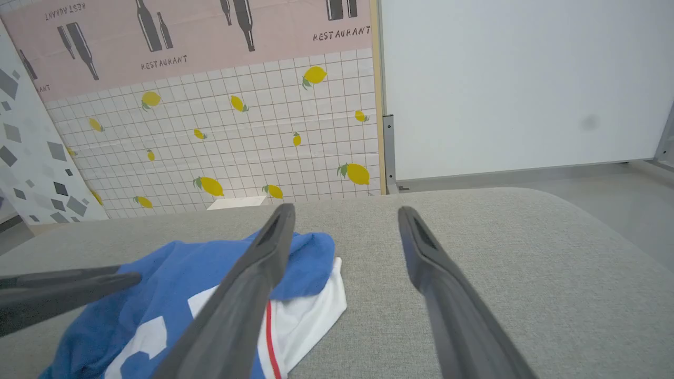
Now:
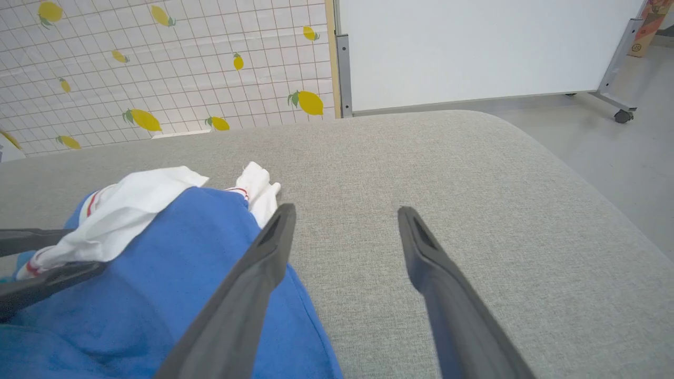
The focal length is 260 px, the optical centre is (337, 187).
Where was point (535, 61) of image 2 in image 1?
[581, 132]
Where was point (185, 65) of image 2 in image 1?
[251, 142]
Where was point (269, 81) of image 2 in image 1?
[322, 155]
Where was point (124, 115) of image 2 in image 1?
[194, 181]
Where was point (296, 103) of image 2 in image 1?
[344, 174]
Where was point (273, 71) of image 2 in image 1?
[326, 147]
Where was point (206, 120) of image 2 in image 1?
[263, 187]
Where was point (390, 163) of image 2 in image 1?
[453, 245]
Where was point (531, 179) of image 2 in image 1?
[602, 266]
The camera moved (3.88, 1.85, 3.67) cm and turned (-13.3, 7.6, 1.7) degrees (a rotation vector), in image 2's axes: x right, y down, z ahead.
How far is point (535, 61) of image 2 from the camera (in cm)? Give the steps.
Match in image 1: (581, 132)
Lens distortion: too large to triangulate
Estimated depth ≈ 104.1 cm
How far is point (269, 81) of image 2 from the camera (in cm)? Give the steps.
Match in image 1: (322, 155)
Lens distortion: small
Corrected for the turn = (322, 155) rotated by (13.3, -7.6, -1.7) degrees = (283, 91)
Shift in x = 283 − 269 = 14 px
Pixels from centre = 283 − 337 = -54 px
Depth = (focal length × move right − pixels from centre × move ahead) ÷ shift = (260 × 3.88 − (-54) × 3.67) ÷ 14 = (1008.8 − (-198.18)) ÷ 14 = 1206.98 ÷ 14 = 86.2 cm
